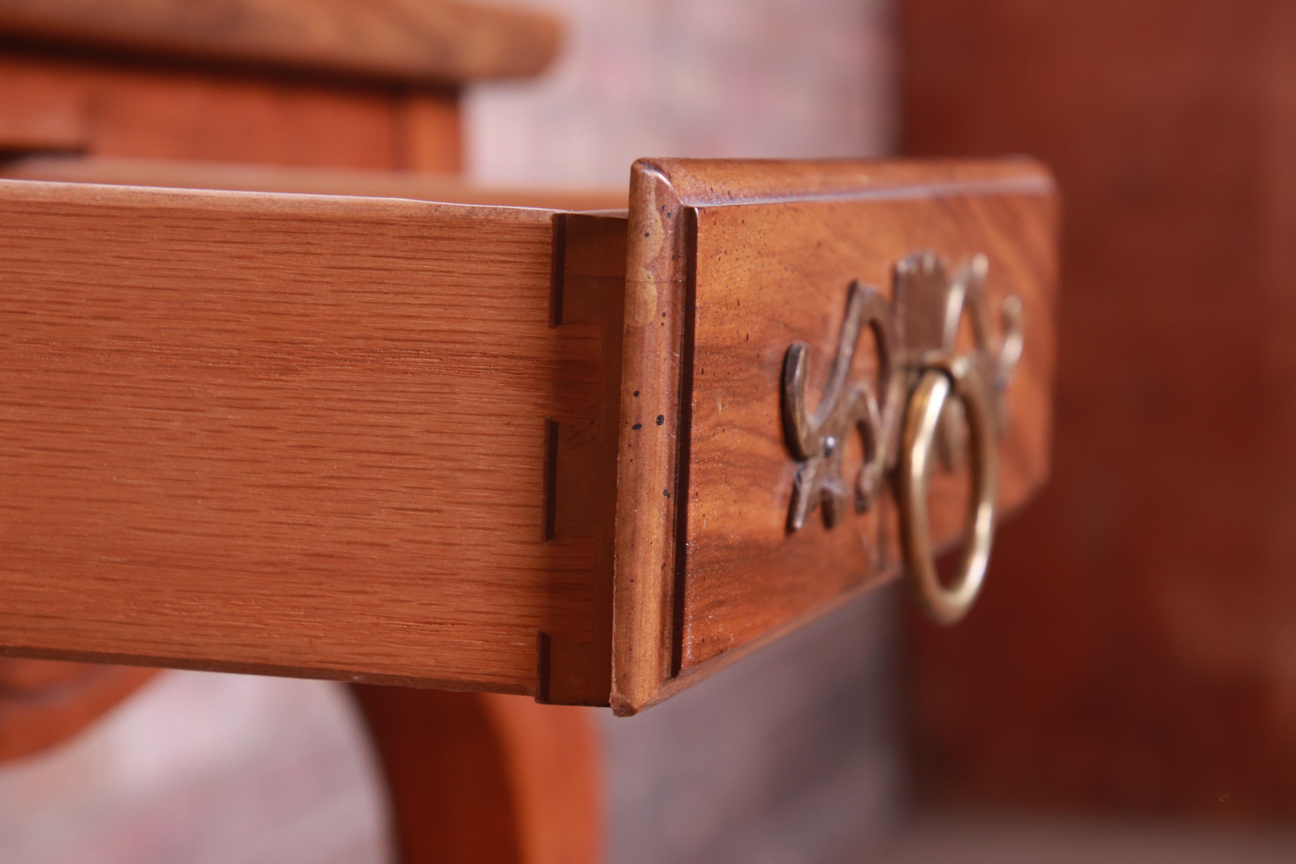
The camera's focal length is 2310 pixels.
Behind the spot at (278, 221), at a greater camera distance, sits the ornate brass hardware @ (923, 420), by 2.7 inches.
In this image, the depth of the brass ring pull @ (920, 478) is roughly 18.2 inches.
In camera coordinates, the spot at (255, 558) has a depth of 15.7 inches.
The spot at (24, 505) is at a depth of 16.1 inches.
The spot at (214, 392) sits 15.6 inches from the camera.
